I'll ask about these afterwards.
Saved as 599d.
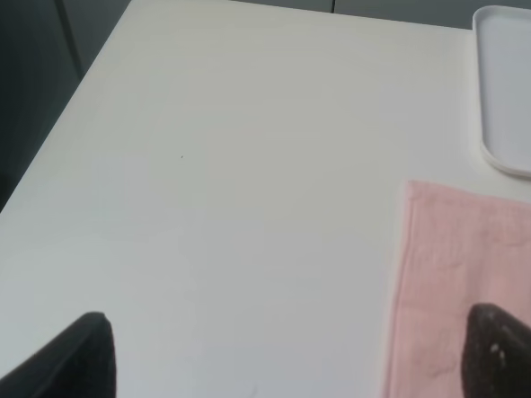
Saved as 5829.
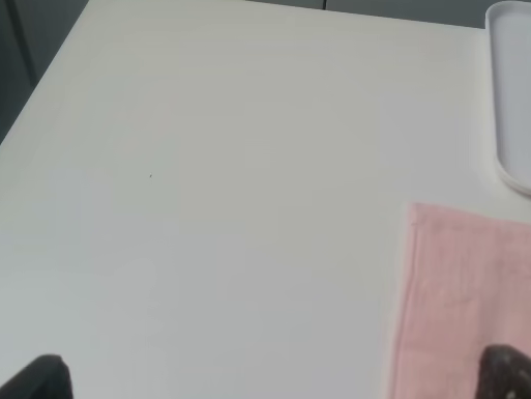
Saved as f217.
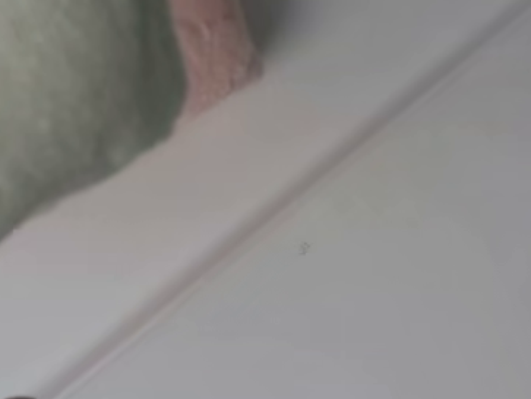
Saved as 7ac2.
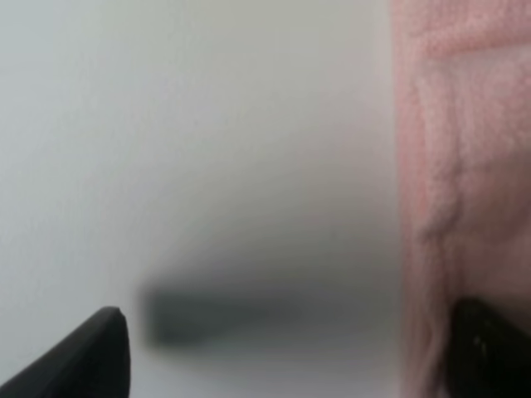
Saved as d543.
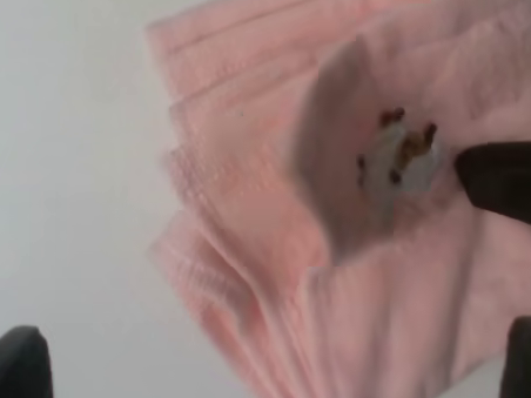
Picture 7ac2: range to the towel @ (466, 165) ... 10cm.
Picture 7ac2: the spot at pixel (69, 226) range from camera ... 12cm.
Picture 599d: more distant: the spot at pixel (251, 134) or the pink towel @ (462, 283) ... The spot at pixel (251, 134).
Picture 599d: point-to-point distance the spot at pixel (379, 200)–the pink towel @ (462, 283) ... 10cm.
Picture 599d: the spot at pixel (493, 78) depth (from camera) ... 59cm.
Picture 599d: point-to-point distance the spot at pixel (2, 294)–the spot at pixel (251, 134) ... 25cm.
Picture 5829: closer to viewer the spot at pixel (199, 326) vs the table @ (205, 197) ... The spot at pixel (199, 326).
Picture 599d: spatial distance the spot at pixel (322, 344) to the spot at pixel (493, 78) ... 36cm.
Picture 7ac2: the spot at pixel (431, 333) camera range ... 11cm.
